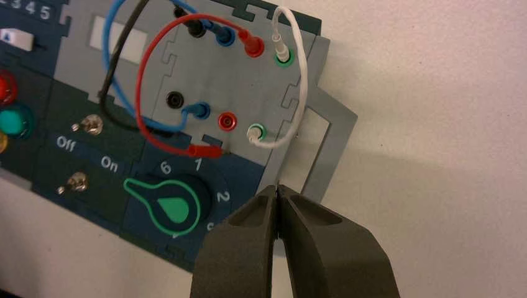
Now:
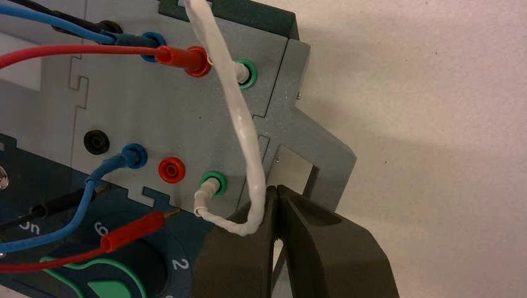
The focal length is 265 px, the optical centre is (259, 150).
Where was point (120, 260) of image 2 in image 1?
[184, 183]
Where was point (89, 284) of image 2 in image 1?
[158, 200]
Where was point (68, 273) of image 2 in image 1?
[142, 192]
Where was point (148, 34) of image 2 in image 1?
[225, 27]
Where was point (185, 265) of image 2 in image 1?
[227, 197]
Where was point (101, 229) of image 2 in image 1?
[165, 167]
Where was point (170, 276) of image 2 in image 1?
[214, 207]
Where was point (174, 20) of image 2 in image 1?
[242, 20]
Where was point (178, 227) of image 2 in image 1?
[225, 166]
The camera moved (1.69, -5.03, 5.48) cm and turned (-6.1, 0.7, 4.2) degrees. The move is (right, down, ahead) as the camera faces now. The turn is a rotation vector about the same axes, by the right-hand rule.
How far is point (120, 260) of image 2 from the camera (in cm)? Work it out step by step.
Same point in image 1: (184, 183)
Lens distortion: small
Corrected for the turn = (184, 183) rotated by (6.1, -0.7, -4.2) degrees = (183, 160)
Disparity in y = 160 - 260 = -100 px
Pixels from centre = 160 - 150 = 10 px
Depth = (focal length * move down - pixels from centre * move ahead) / disparity = (265 * (-5.03) - 10 * 5.48) / (-100) = (-1332.95 - 54.8) / (-100) = -1387.75 / (-100) = 13.9 cm
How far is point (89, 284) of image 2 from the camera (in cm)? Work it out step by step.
Same point in image 1: (158, 200)
Lens distortion: small
Corrected for the turn = (158, 200) rotated by (6.1, -0.7, -4.2) degrees = (159, 179)
Disparity in y = 179 - 284 = -105 px
Pixels from centre = 179 - 150 = 29 px
Depth = (focal length * move down - pixels from centre * move ahead) / disparity = (265 * (-5.03) - 29 * 5.48) / (-105) = (-1332.95 - 158.92) / (-105) = -1491.87 / (-105) = 14.2 cm
